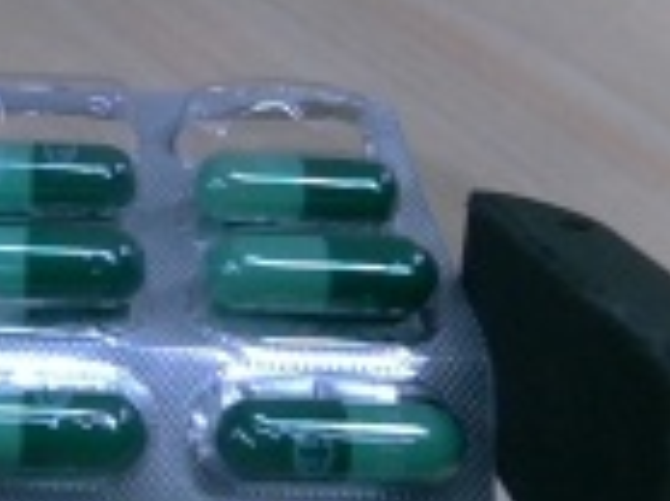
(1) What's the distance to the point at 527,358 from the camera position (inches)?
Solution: Approx. 3.5 inches
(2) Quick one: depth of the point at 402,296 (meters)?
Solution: Approx. 0.092 meters
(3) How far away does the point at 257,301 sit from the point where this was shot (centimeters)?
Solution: Approx. 8.8 centimeters
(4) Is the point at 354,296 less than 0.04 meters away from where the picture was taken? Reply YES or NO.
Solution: NO
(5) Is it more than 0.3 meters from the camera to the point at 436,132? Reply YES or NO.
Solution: NO
